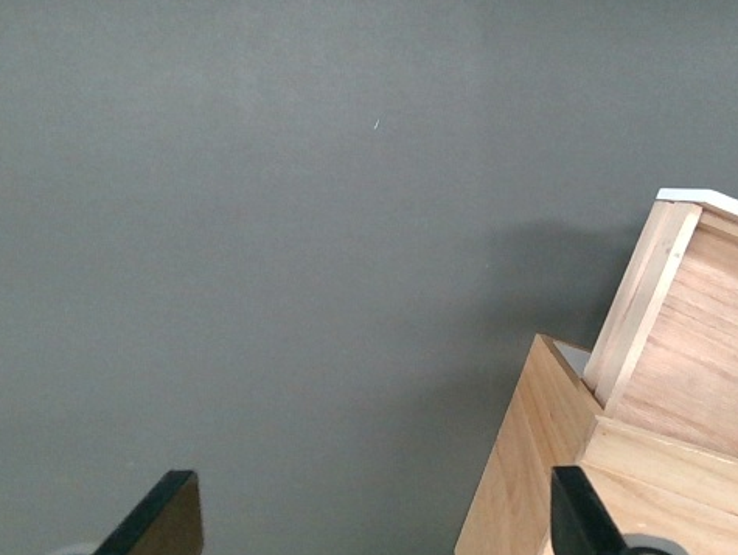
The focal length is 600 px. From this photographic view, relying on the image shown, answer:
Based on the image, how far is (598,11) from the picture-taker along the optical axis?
52.4 centimetres

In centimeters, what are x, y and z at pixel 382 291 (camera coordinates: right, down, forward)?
(1.5, 1.4, 59.4)

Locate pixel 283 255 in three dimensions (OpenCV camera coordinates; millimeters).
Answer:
(-82, -21, 595)

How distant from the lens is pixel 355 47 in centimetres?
54.9

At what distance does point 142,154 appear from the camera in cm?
58.7

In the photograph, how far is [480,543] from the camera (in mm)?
554

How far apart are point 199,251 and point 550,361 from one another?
1.144ft

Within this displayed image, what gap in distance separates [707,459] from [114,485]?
0.579 m

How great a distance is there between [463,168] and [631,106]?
165 millimetres

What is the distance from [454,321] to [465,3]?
0.294m

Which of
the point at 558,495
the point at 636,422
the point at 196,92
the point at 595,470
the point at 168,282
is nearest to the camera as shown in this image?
the point at 558,495

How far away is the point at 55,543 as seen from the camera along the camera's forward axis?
683 mm

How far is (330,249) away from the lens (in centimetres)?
59.0

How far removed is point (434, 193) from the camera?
0.570m

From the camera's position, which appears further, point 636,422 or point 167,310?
point 167,310

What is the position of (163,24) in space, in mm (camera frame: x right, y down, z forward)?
(-185, -230, 560)

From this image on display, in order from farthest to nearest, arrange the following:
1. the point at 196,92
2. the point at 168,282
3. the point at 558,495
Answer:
the point at 168,282 > the point at 196,92 > the point at 558,495

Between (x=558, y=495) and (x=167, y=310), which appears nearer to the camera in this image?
(x=558, y=495)

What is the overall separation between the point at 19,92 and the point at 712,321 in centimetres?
64.2

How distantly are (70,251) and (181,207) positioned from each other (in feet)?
0.395

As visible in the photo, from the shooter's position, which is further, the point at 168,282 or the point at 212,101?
the point at 168,282

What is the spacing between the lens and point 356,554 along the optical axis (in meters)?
0.656

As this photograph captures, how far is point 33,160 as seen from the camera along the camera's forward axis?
23.49 inches
